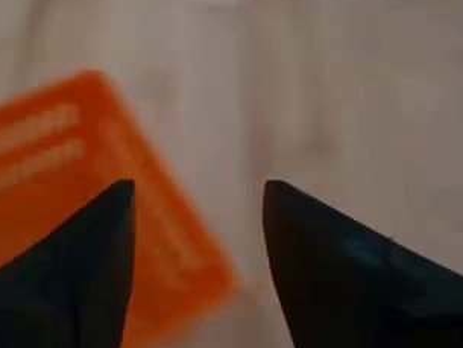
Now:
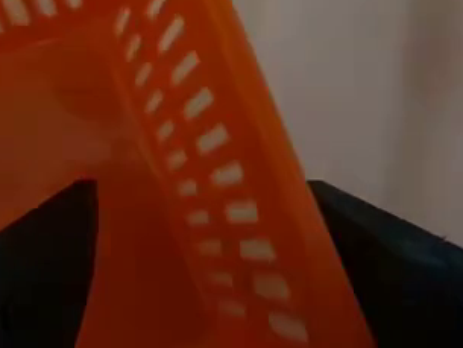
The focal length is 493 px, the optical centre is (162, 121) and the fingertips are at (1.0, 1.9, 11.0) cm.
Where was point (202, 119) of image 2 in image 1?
[152, 203]
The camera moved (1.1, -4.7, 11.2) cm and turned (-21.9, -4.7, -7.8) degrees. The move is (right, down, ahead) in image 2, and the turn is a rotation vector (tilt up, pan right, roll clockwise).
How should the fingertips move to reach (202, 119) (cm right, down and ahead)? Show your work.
Match in image 1: (152, 203)
Lens distortion: small
Corrected for the turn = (152, 203) rotated by (21.9, 4.7, 7.8) degrees = (195, 13)
Parallax in y = 13 - 119 = -106 px
Pixels from centre = 13 - 121 = -108 px
Depth = (focal length · move down - pixels from centre · move ahead) / parallax = (493 · (-4.7) - (-108) · 11.2) / (-106) = (-2317.1 - (-1209.6)) / (-106) = -1107.5 / (-106) = 10.4 cm
Right of the camera = (x - centre x) · depth / focal length = (202 - 162) · 10.4 / 493 = 0.8 cm
Down from the camera = (y - centre y) · depth / focal length = (119 - 121) · 10.4 / 493 = 0.0 cm
From the fingertips = (right, down, depth) - fingertips = (0.8, 0.0, 10.4) - (1.0, 1.9, 11.0) = (-0.2, -1.9, -0.6) cm
Between the fingers? no
